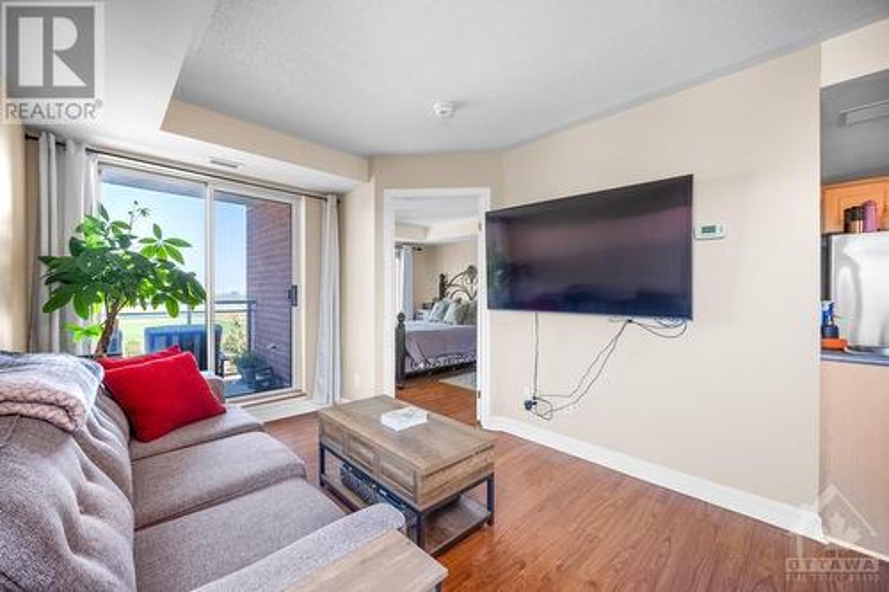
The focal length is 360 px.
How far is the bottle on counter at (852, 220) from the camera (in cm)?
255.3
